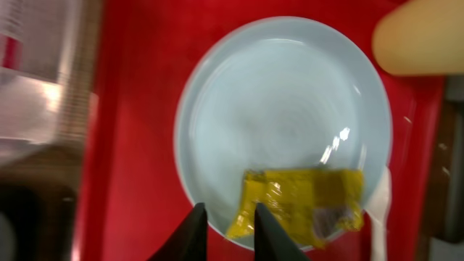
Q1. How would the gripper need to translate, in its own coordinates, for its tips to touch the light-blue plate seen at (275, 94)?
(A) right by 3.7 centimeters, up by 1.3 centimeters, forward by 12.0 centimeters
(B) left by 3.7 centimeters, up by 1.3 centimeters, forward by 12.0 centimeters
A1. A

